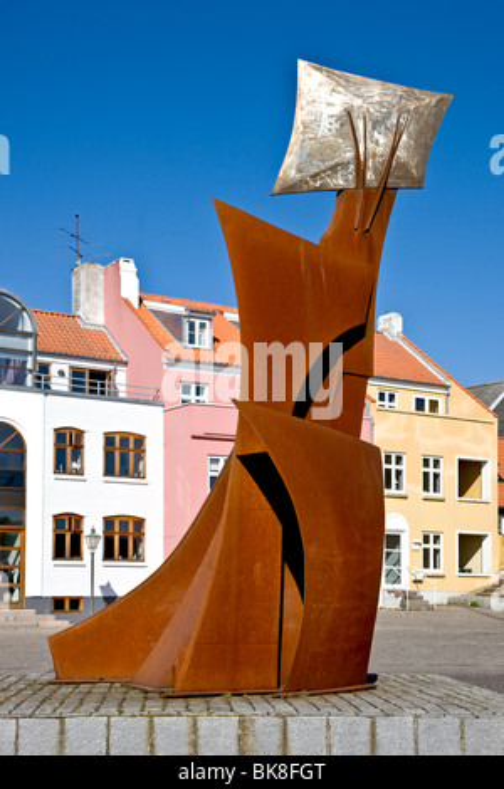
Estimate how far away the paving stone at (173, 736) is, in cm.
875.8
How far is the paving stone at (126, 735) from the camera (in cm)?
869.5
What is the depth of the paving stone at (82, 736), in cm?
867.6
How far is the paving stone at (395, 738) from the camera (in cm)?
900.0
